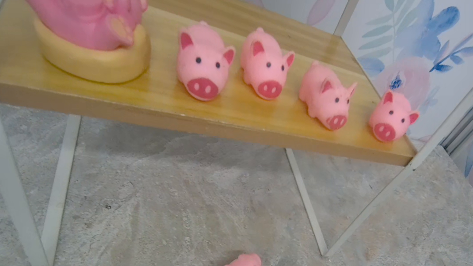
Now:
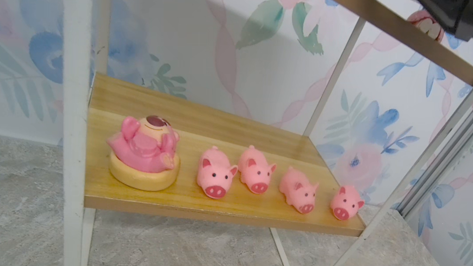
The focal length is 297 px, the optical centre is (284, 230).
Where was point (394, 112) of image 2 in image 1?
[454, 12]
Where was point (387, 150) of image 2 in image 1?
[437, 66]
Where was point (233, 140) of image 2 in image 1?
[237, 30]
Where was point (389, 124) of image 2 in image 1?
[444, 29]
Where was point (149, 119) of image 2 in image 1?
out of view
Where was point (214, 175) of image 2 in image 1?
[199, 60]
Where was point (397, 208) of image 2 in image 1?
[442, 143]
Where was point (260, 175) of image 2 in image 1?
[270, 69]
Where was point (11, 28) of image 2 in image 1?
out of view
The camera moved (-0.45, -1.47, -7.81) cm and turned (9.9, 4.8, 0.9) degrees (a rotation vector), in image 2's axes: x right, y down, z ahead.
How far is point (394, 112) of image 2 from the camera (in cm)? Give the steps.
Same point in image 1: (454, 12)
Lens distortion: small, but non-square pixels can throw off triangulation
Depth ≈ 67.6 cm
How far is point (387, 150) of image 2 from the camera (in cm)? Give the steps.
Same point in image 1: (437, 66)
Lens distortion: small, but non-square pixels can throw off triangulation
Depth ≈ 74.5 cm
